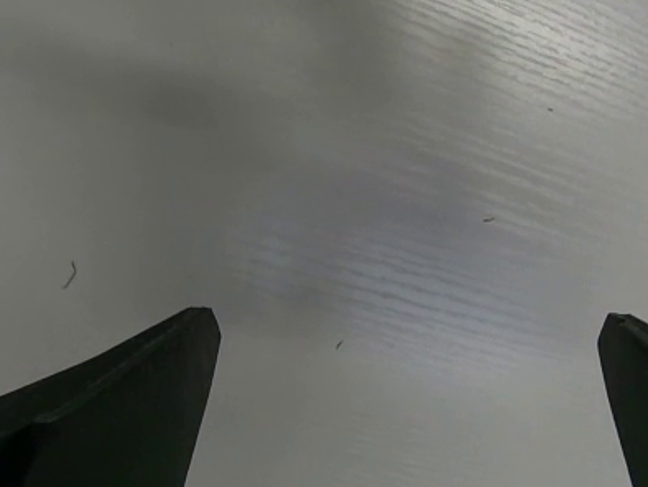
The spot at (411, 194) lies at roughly 20 cm from the camera.
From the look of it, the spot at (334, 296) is 22 cm from the camera.
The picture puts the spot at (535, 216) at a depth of 20 cm.
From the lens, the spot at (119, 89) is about 20 cm away.
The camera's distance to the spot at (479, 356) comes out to 22 cm.
